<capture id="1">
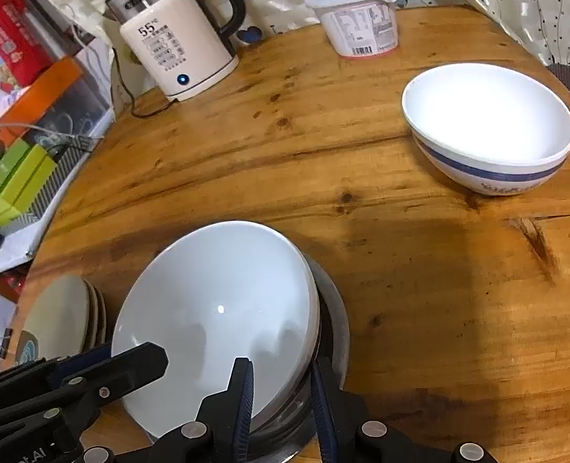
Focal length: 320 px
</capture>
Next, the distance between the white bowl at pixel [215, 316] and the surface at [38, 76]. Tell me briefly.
Roughly 0.808 metres in a straight line.
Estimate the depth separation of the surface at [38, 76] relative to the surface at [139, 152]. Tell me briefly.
Roughly 0.107 metres.
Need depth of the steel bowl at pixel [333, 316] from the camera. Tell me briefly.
Roughly 0.138 metres.
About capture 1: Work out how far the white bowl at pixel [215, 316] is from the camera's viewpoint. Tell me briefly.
The white bowl at pixel [215, 316] sits about 0.177 metres away.
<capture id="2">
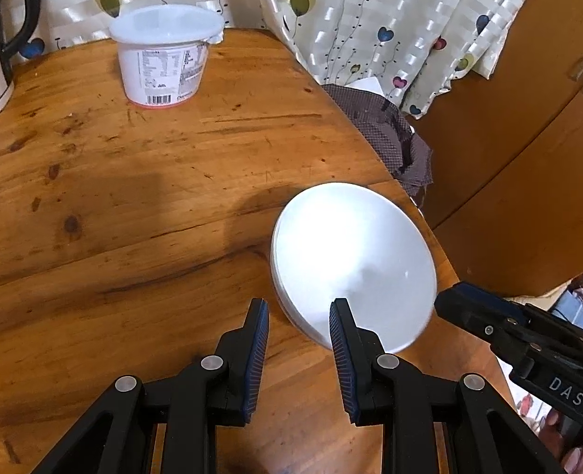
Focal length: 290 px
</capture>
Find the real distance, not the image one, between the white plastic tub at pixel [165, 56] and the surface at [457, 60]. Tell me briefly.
That's roughly 0.741 metres.
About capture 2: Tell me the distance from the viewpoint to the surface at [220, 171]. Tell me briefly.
Roughly 0.242 metres.
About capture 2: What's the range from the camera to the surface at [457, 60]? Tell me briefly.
Around 0.573 metres.
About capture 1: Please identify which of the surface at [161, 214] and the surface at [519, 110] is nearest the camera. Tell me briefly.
The surface at [519, 110] is closer to the camera.
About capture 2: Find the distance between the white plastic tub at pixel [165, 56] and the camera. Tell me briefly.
Somewhere near 0.202 metres.
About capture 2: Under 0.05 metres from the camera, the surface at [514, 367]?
No.
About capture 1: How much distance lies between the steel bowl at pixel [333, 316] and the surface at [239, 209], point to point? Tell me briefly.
Roughly 0.156 metres in a straight line.
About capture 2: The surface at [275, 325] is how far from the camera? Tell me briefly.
The depth is 0.192 metres.
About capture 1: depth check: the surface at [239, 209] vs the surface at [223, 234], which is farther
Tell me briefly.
The surface at [239, 209] is further away.
